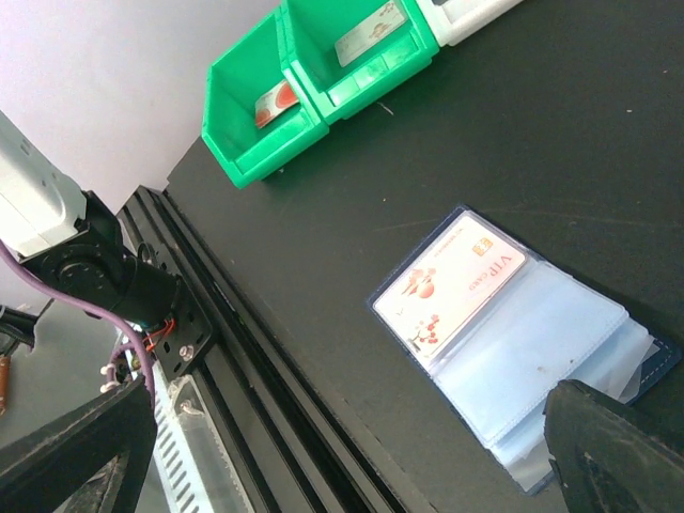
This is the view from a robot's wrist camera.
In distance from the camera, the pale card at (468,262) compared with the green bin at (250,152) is closer.
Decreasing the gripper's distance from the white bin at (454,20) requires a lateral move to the right.
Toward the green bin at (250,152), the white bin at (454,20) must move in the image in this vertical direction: down.
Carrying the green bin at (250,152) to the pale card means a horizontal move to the right in the frame.
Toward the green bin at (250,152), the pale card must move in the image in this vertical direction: up.
